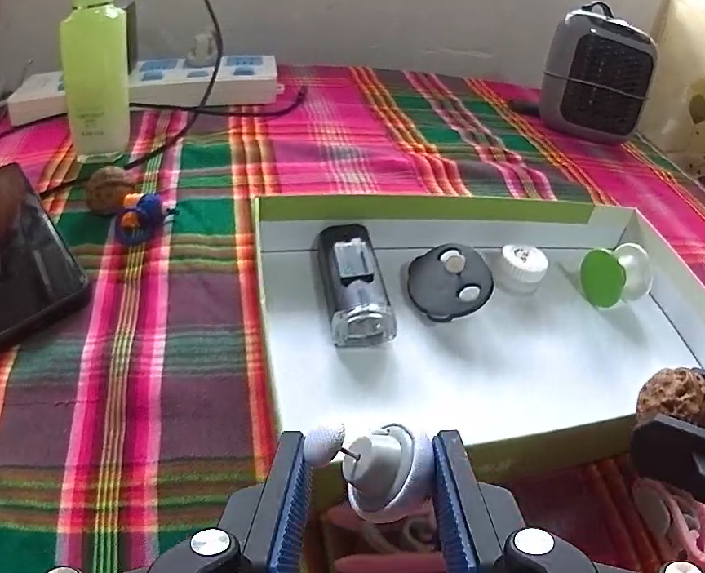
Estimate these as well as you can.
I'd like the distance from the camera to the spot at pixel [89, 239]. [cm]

The depth is 25.5 centimeters.

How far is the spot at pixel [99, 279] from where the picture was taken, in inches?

Maybe 9.2 inches.

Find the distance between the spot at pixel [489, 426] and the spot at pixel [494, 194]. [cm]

19.9 centimeters

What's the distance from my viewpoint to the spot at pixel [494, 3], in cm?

Estimated at 57.7 centimeters.

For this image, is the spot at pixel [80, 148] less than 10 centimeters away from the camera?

nope

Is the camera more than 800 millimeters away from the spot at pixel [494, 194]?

nope

